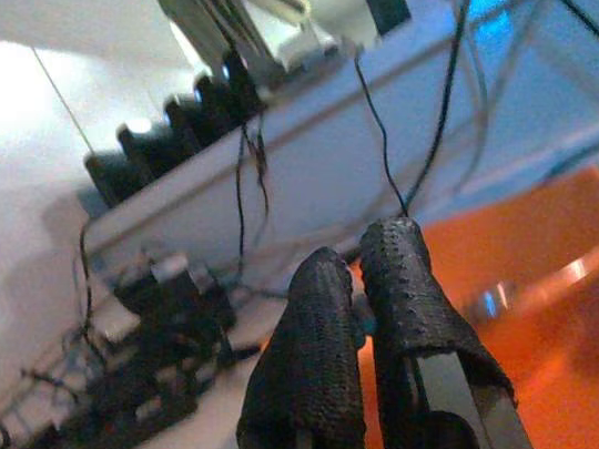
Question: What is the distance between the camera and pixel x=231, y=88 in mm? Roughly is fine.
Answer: 651

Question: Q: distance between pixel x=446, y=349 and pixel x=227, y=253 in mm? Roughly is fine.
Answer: 619

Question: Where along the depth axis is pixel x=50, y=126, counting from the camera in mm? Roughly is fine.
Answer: 813

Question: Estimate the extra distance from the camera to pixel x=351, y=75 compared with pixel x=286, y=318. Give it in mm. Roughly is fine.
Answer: 454

